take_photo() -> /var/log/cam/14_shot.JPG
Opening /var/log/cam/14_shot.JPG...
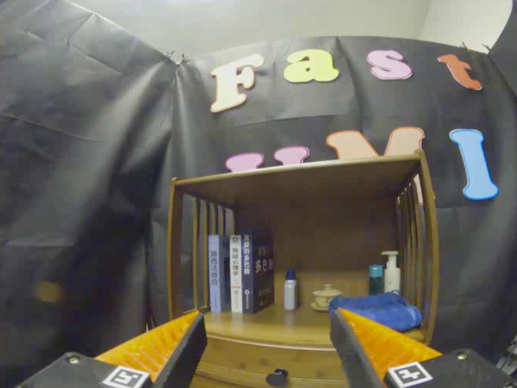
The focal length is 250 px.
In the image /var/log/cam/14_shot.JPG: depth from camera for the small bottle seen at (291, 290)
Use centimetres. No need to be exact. 67 cm
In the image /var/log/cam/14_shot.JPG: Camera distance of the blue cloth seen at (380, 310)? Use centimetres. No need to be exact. 43 cm
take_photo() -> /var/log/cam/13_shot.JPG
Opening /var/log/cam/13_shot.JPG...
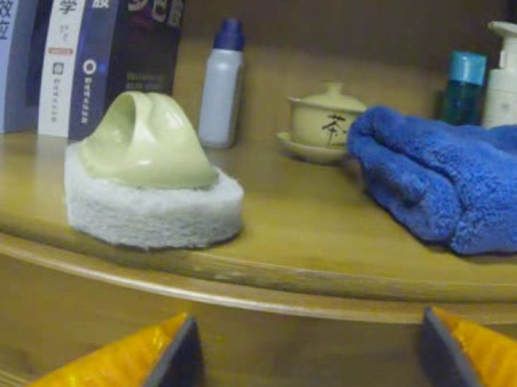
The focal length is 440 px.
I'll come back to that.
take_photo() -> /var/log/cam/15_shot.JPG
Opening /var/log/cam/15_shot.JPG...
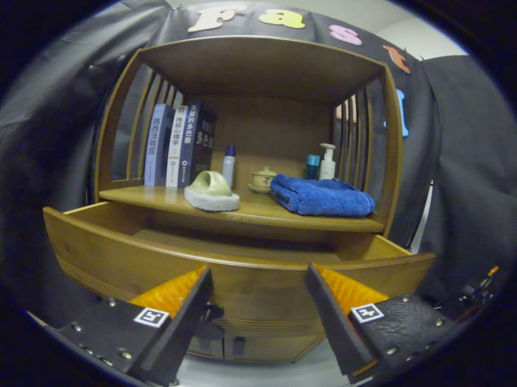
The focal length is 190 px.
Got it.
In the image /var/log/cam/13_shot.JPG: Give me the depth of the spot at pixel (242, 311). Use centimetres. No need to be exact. 14 cm
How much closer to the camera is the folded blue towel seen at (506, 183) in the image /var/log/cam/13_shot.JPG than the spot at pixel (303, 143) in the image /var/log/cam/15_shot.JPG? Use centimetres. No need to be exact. 44 cm
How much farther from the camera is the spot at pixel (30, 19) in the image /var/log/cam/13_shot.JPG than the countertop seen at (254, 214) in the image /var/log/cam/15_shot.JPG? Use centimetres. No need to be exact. 5 cm
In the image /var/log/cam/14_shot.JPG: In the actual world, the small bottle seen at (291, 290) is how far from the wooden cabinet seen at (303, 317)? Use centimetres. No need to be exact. 11 cm
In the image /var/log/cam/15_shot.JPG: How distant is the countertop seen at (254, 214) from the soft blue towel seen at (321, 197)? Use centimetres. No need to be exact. 11 cm
